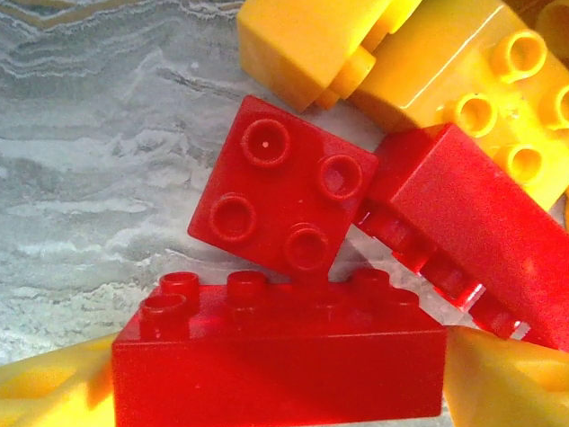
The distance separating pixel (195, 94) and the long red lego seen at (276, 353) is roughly 6 centimetres.
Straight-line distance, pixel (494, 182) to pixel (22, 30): 11 centimetres.
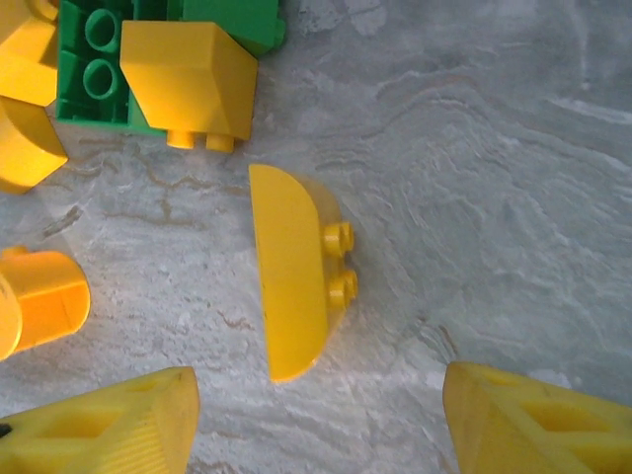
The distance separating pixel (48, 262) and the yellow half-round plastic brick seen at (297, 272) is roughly 12 centimetres.
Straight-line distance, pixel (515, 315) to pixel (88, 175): 17 centimetres.
